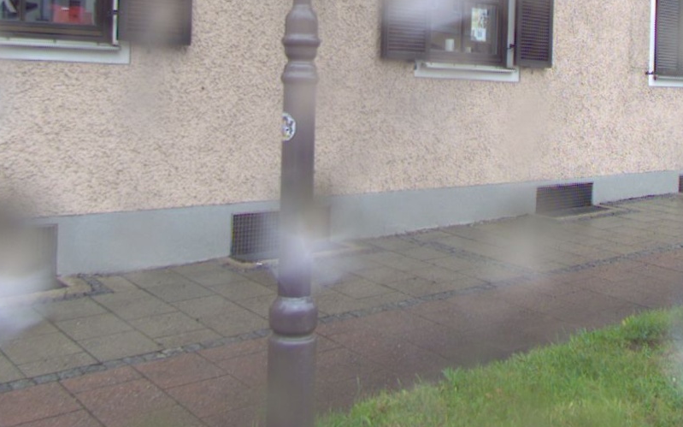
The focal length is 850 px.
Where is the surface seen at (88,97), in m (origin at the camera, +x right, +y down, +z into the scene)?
(-1.71, -0.75, 5.70)

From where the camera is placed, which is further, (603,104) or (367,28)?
(603,104)

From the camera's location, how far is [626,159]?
31.6 feet

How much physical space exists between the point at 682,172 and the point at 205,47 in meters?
6.66

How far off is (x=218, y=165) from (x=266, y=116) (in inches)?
21.3

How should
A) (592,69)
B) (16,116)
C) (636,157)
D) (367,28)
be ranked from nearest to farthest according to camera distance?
(16,116), (367,28), (592,69), (636,157)

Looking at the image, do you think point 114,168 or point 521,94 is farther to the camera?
point 521,94

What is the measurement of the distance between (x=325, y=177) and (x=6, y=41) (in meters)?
2.73

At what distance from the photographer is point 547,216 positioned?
27.6 feet

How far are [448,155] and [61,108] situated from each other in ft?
11.9

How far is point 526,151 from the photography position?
853cm

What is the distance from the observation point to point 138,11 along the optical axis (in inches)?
227

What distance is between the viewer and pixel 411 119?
297 inches

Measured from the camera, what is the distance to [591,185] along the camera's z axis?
929cm

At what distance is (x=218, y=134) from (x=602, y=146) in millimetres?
4820

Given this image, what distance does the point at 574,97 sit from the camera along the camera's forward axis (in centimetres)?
890

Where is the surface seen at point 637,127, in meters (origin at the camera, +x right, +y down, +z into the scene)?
(3.39, -0.94, 9.66)

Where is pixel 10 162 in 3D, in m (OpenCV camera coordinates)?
(-2.11, -0.32, 5.45)

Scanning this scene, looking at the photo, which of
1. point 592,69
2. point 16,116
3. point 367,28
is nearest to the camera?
point 16,116

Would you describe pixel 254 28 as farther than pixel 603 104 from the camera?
No

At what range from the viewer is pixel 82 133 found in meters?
5.70

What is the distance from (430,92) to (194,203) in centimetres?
251

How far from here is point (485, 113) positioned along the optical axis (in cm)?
809
